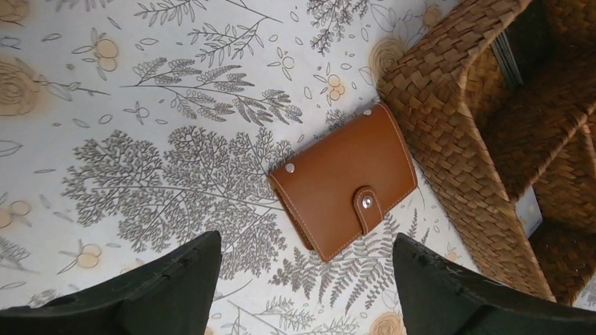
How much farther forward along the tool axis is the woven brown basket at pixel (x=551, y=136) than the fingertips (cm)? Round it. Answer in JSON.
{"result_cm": 12}
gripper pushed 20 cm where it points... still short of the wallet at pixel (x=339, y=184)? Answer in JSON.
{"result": false}
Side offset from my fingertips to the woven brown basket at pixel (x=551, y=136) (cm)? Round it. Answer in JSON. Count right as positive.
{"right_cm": 19}
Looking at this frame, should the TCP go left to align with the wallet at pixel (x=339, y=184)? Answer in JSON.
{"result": false}
